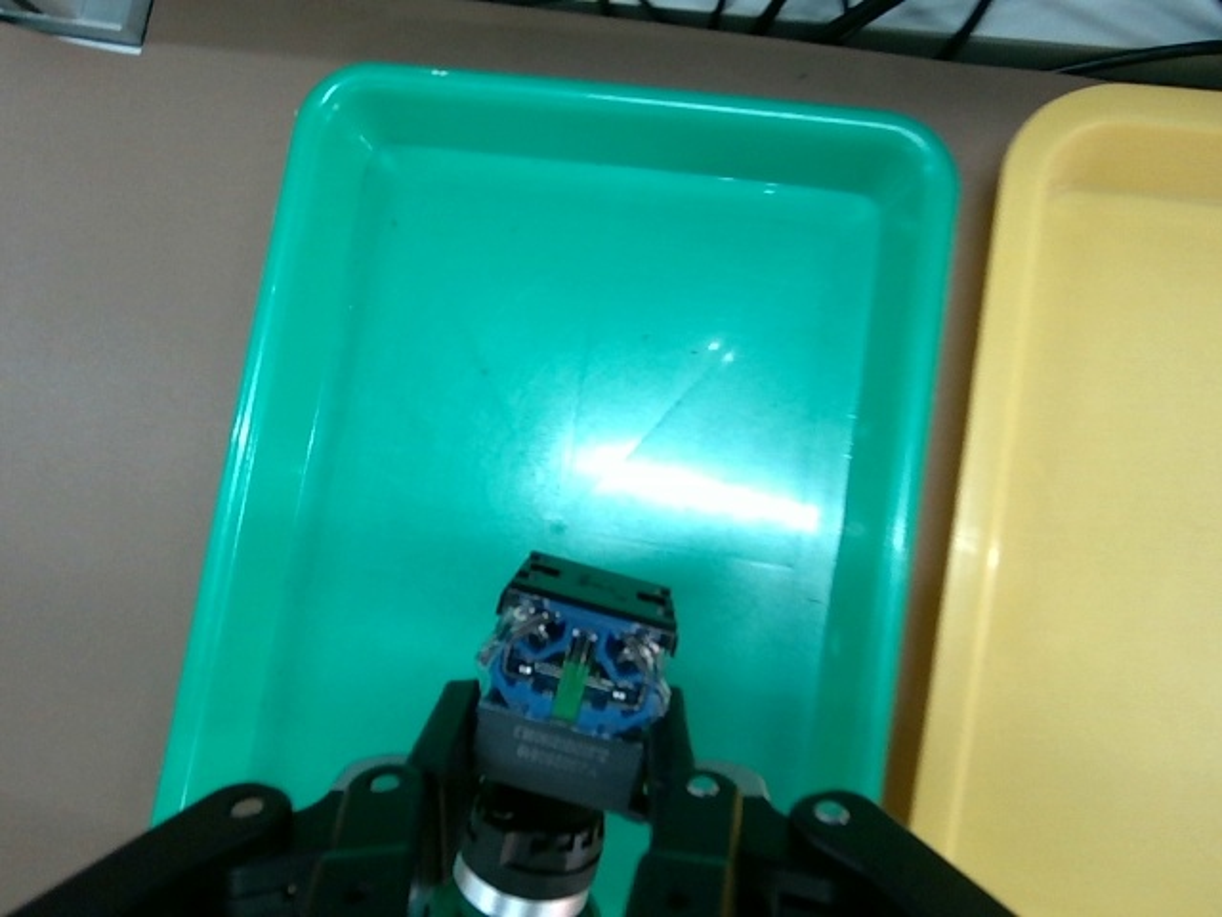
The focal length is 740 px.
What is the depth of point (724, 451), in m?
0.28
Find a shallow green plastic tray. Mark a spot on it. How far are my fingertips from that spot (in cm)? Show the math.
Where the fingertips would meet: pixel (567, 730), depth ≈ 16.4 cm
Shallow green plastic tray: pixel (608, 325), depth ≈ 29.2 cm
Forward = object depth - fingertip depth = 29.2 - 16.4 = 12.8 cm
Right of the fingertips ≈ 0.8 cm
Down from the fingertips ≈ -11.3 cm
Straight-line distance = √(forward² + right² + down²) = √(12.8² + 0.8² + (-11.3)²) = 17.1 cm
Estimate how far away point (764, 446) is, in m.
0.28
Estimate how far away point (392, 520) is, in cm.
29.2
